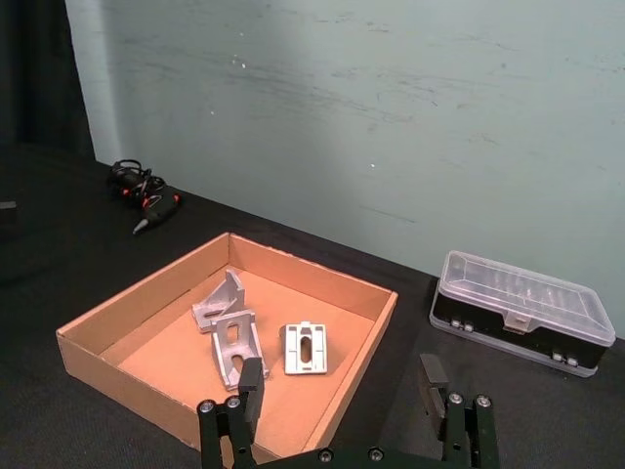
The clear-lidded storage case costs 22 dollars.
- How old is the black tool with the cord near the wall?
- I can't tell its age from the photo.
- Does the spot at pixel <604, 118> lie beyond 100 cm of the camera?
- no
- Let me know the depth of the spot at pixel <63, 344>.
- 27.2 cm or so.
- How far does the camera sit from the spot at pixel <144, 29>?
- I'd estimate 89.4 cm.
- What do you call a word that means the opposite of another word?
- A word that means the opposite of another is called an antonym.
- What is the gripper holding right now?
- The gripper isn't holding anything; its fingers are open and empty.
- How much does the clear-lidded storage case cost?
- 22 dollars
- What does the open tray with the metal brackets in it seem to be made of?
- It seems to be made of cardboard.
